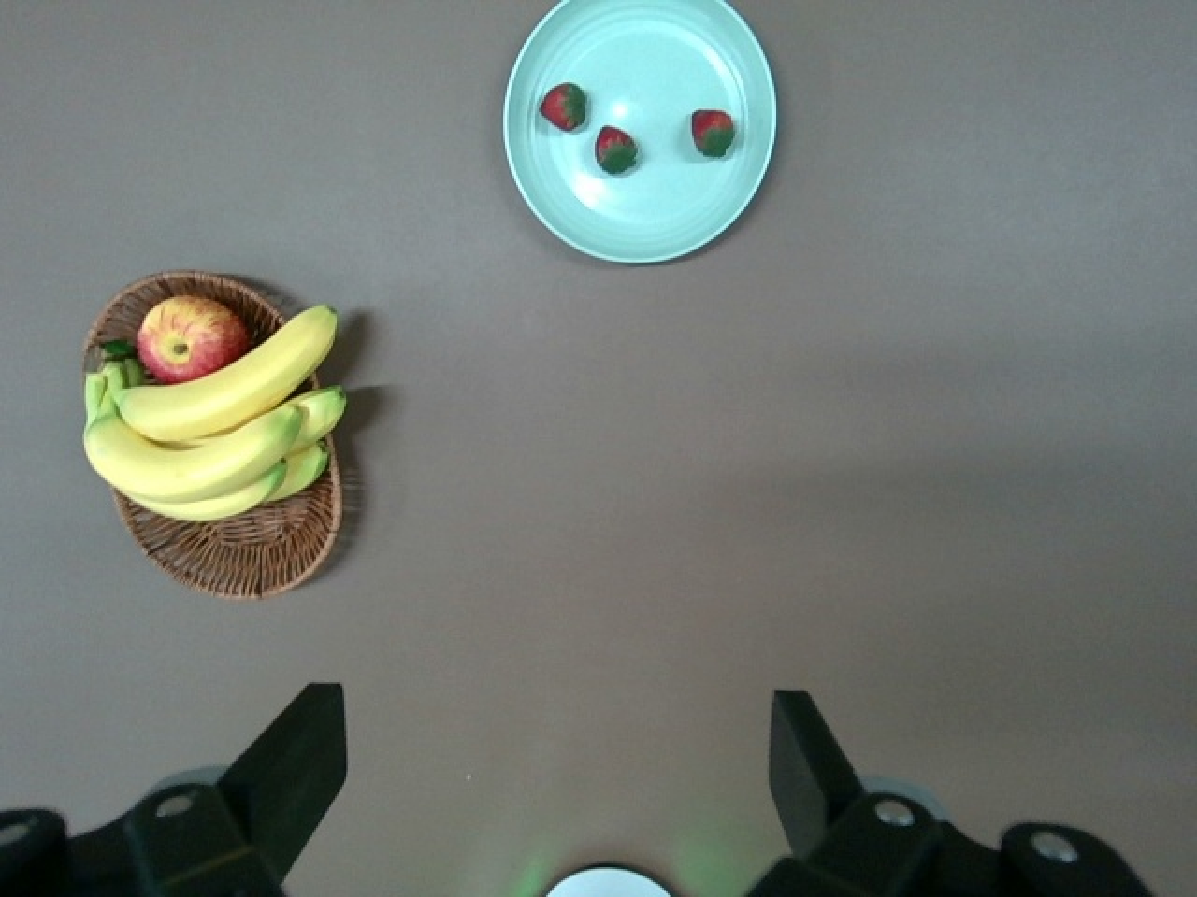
Operator: For a two-finger grasp, how wide is the strawberry?
[A] 5.3 cm
[B] 3.2 cm
[C] 8.6 cm
Robot: B
Operator: Please compute the straight-line distance between the plate at (646, 221) and the strawberry at (562, 105).
[A] 15.3 cm
[B] 6.9 cm
[C] 22.8 cm
[D] 10.3 cm
Robot: D
